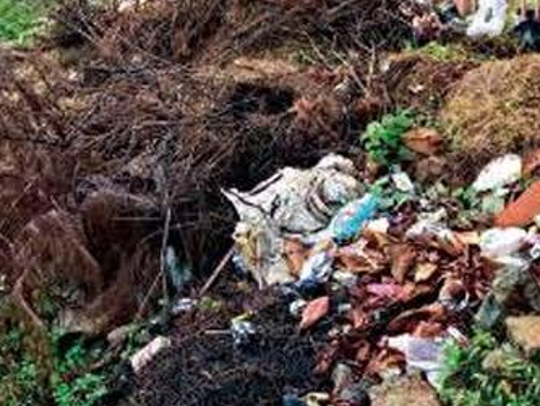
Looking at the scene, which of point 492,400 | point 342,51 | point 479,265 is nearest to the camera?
point 492,400

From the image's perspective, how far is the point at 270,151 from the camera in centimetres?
657

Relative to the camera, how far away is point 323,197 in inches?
242

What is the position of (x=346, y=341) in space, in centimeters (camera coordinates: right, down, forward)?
(29, 54, 499)

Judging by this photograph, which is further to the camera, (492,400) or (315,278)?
(315,278)

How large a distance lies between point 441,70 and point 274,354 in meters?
2.63

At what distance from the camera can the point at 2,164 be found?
6.41 meters

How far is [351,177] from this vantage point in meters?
6.31

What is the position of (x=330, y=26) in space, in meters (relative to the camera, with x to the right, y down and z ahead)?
(0.38, -1.11, 8.04)

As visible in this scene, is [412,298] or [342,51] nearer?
[412,298]

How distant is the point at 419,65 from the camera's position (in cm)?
720

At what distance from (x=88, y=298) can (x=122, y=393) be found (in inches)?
30.2

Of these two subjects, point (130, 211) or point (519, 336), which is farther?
point (130, 211)

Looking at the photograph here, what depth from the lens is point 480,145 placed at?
20.3 feet

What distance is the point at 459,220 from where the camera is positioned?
5.75 meters

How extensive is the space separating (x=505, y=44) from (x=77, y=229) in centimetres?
331

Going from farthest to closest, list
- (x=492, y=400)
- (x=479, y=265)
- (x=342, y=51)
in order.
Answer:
(x=342, y=51)
(x=479, y=265)
(x=492, y=400)

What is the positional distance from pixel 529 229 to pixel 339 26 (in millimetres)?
2931

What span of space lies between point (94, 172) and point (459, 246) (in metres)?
1.93

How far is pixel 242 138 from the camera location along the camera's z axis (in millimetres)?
6528

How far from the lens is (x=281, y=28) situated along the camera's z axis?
26.5 feet

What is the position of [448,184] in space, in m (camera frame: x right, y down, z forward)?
(0.85, -0.09, 6.15)

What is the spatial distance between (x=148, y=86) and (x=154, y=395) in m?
2.58
